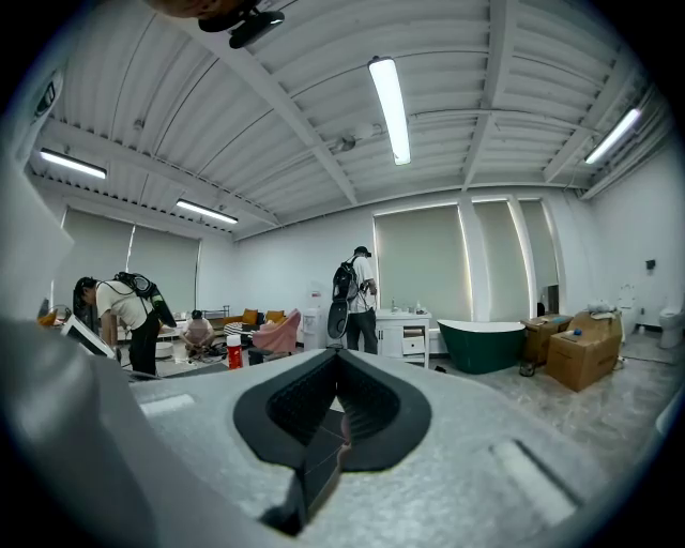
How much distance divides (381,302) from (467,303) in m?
1.481

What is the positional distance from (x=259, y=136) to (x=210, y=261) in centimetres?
356.4

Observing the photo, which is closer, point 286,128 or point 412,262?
point 286,128

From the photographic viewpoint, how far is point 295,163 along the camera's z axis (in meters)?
1.954

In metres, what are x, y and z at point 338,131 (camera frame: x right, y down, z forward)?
(-0.020, -1.572, 1.492)

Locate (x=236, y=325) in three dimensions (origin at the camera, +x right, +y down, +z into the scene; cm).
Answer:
(-231.5, 122.8, 312.9)

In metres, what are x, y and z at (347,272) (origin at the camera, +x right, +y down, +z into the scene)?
(0.082, 0.022, 1.946)

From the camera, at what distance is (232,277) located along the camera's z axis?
13.706 feet

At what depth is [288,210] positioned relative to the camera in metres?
3.263

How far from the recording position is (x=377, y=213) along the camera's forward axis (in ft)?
9.545

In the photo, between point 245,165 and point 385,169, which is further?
point 385,169

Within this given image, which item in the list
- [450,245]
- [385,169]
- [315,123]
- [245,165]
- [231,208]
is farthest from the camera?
[231,208]

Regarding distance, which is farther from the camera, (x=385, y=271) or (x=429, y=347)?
(x=385, y=271)

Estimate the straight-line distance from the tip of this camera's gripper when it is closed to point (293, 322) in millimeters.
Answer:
2349

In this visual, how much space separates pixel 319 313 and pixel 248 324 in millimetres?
1847

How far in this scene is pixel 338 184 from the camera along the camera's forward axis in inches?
87.63

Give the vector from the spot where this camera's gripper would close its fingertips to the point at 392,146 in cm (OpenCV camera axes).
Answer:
(53.8, -133.3, 127.6)

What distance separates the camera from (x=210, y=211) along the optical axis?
2.258m

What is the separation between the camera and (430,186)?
230.7cm

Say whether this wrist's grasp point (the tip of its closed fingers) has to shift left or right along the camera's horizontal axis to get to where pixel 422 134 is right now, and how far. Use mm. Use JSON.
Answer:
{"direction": "right", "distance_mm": 987}

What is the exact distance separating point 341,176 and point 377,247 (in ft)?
4.572

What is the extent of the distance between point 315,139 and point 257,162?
0.940m

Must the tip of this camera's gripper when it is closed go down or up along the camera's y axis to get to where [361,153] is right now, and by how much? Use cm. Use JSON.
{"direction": "up", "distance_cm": 160.2}

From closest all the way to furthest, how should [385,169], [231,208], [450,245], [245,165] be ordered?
[245,165]
[385,169]
[450,245]
[231,208]

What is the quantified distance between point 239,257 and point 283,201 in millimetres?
2362

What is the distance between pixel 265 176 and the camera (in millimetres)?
2128

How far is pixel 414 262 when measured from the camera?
2674 mm
